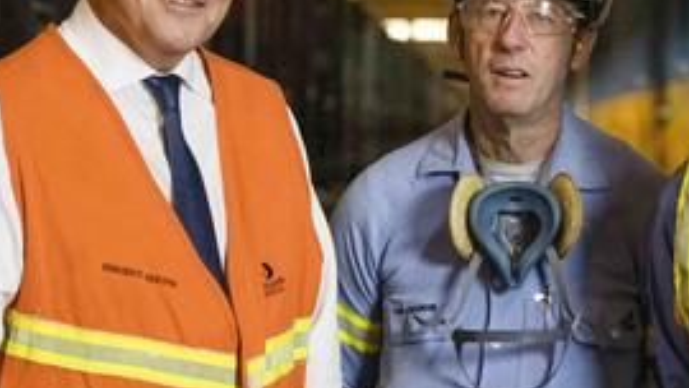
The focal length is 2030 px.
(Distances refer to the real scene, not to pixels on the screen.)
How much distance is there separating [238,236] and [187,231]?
8 cm

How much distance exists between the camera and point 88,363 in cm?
297

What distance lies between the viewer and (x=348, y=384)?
3978mm

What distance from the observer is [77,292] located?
2.97 meters

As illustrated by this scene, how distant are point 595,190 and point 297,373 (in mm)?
871

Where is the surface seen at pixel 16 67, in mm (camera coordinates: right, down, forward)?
(-490, -190, 3090)

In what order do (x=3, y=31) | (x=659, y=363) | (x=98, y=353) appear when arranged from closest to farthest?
(x=98, y=353)
(x=659, y=363)
(x=3, y=31)

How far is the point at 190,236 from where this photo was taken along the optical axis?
10.1 feet

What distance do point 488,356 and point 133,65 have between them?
961mm

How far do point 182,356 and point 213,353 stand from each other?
5 cm

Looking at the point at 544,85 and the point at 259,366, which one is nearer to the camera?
the point at 259,366

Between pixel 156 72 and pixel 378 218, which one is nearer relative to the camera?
pixel 156 72

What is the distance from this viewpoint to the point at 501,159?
3.92 meters

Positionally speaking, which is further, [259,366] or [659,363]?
[659,363]

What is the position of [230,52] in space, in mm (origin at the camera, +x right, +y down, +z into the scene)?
(-808, -1013, 14574)

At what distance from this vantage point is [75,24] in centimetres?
321

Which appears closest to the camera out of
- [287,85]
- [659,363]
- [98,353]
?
[98,353]

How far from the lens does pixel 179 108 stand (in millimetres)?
3202

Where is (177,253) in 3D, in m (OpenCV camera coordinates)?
(-0.25, 0.09, 3.04)

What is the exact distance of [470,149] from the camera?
3.97m

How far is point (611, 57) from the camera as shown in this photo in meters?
38.6

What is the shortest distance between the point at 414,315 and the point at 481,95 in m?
0.43

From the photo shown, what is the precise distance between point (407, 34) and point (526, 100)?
40.4 metres
